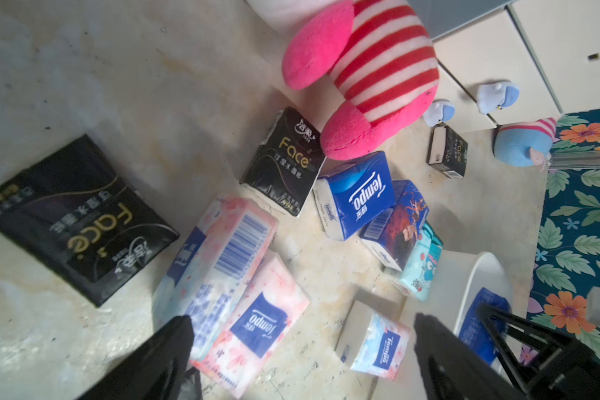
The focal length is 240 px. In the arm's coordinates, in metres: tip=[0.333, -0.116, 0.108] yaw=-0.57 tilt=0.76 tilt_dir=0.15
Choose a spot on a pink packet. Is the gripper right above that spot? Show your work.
Pink packet: at (261, 317)
Spot straight below the gripper: (246, 277)
Error right in the image ≈ 0.009 m
Error up in the image ≈ -0.025 m
Image right, in the arm's axes = (cos(yaw), sin(yaw)) = (cos(-0.57), sin(-0.57)) = (0.842, -0.540)
Image up, in the arm's axes = (-sin(yaw), cos(yaw)) = (0.540, 0.842)
Move = error right × image right + error up × image up = 0.009 × (0.842, -0.540) + (-0.025) × (0.540, 0.842) = (-0.006, -0.026) m
Goal = tip + move = (0.333, -0.116) + (-0.006, -0.026) = (0.327, -0.142) m
Distance to move = √((-0.006)² + (-0.026)²) = 0.027 m
Lined up (within 0.02 m)? 0.027 ≥ 0.02, so no
